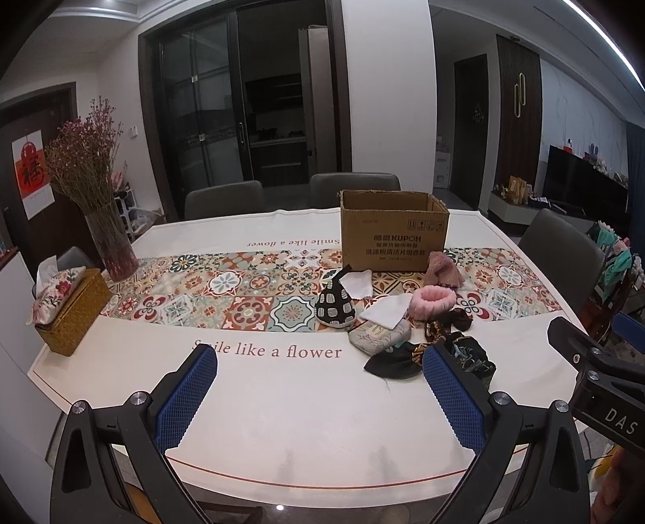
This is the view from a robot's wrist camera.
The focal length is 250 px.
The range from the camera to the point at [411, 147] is 59.3 in.
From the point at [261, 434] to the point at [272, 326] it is 8.3 in.
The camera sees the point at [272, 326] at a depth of 17.7 in.
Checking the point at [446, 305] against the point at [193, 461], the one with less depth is the point at [193, 461].
